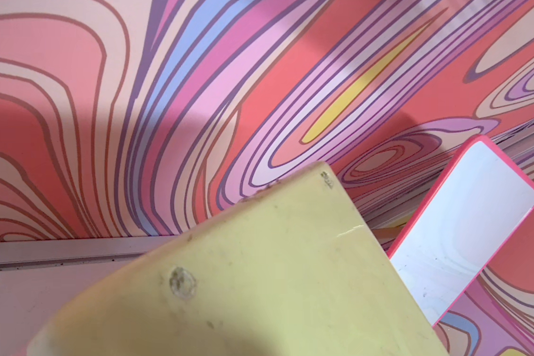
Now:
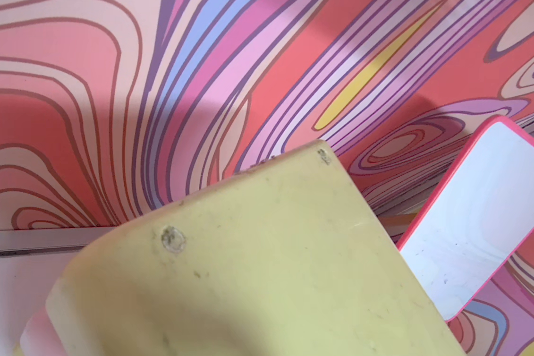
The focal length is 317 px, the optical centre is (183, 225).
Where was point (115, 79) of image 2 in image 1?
[99, 84]
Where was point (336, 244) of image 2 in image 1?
[339, 270]
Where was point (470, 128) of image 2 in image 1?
[446, 145]
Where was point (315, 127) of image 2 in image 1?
[302, 140]
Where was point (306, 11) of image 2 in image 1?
[300, 22]
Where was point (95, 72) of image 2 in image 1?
[77, 75]
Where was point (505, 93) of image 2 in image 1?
[479, 113]
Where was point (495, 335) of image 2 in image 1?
[468, 345]
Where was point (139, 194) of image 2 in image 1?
[122, 207]
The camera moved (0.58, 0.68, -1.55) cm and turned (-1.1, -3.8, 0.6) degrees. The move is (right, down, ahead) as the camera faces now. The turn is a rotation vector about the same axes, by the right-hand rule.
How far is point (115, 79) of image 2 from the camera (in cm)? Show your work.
In image 1: (99, 84)
Lens distortion: small, but non-square pixels can throw off triangulation
Estimated depth ≈ 22.1 cm
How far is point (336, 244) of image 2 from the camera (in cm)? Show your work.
In image 1: (339, 270)
Lens distortion: small
Corrected for the turn = (339, 270) rotated by (1.1, 3.8, -0.6) degrees = (366, 264)
Shift in x = 366 − 336 = 30 px
Pixels from centre = 366 − 183 = 183 px
Depth = (focal length × move right − pixels from centre × move ahead) ÷ shift = (317 × 0.58 − 183 × (-1.55)) ÷ 30 = (183.86 − (-283.65)) ÷ 30 = 467.51 ÷ 30 = 15.6 cm
